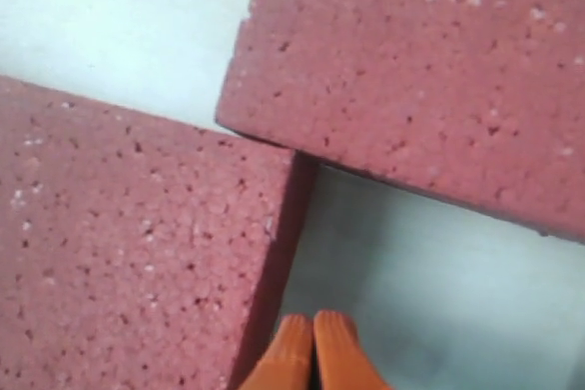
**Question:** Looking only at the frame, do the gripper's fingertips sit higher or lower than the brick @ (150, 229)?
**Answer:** Lower

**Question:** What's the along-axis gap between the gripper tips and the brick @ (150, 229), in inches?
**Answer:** 0.3 in

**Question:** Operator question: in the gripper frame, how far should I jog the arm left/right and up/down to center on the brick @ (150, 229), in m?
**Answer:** Left by 0.039 m, up by 0.029 m

